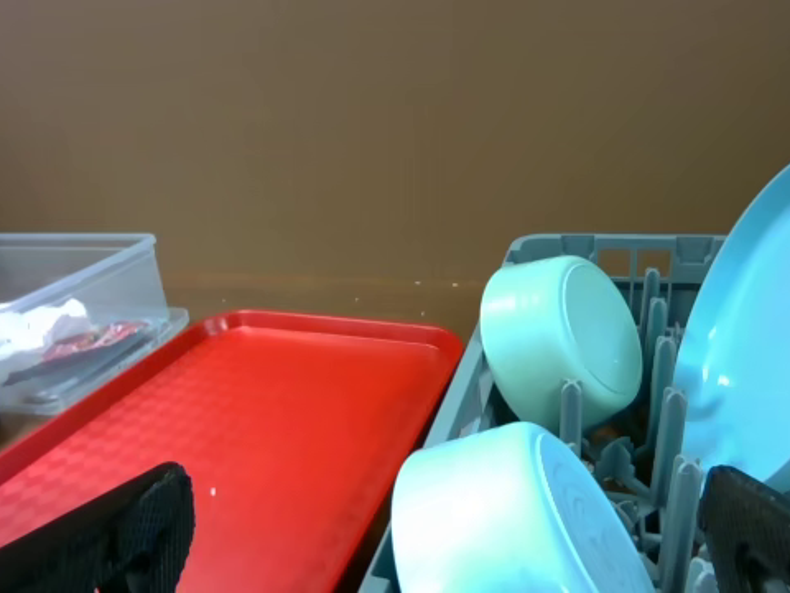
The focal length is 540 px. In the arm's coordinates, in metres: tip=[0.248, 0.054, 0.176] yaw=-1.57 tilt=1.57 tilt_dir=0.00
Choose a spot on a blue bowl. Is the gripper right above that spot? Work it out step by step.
Blue bowl: pixel (504, 504)
Going straight down, the gripper lands: below the picture
Offset right in the picture ≈ 0.014 m
Offset up in the picture ≈ 0.052 m
Picture right, in the arm's axes = (cos(yaw), sin(yaw)) = (cos(-1.57), sin(-1.57)) = (0.001, -1.000)
Picture up, in the arm's axes = (-sin(yaw), cos(yaw)) = (1.000, 0.001)
Move = offset right × picture right + offset up × picture up = 0.014 × (0.001, -1.000) + 0.052 × (1.000, 0.001) = (0.052, -0.014) m
New position = tip + move = (0.248, 0.054) + (0.052, -0.014) = (0.300, 0.040) m
Length of the move = √(0.052² + (-0.014)²) = 0.054 m
Lined up (within 0.02 m)? 0.054 ≥ 0.02, so no
